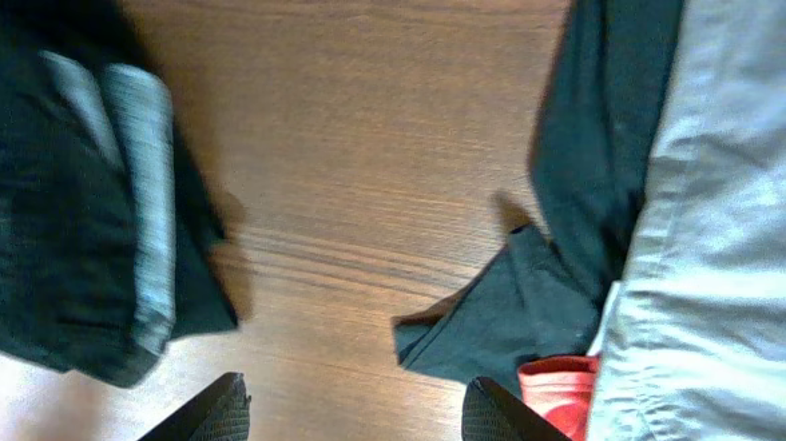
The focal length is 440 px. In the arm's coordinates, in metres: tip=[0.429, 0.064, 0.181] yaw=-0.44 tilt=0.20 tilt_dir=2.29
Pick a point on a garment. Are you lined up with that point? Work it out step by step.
Garment: at (686, 413)
Going straight down, the gripper lands at: (412, 190)
Gap right in the picture ~ 0.170 m
Gap up in the picture ~ -0.119 m
Picture right, in the arm's axes = (cos(yaw), sin(yaw)) = (cos(-0.44), sin(-0.44)) = (0.905, -0.426)
Picture up, in the arm's axes = (-sin(yaw), cos(yaw)) = (0.426, 0.905)
Move = gap right * picture right + gap up * picture up = 0.170 * (0.905, -0.426) + (-0.119) * (0.426, 0.905) = (0.103, -0.180) m
Goal = tip + move = (0.429, 0.064) + (0.103, -0.180) = (0.532, -0.116) m
Length of the move = sqrt(0.103**2 + (-0.180)**2) = 0.207 m
Lined up (within 0.02 m)? 0.207 >= 0.02, so no
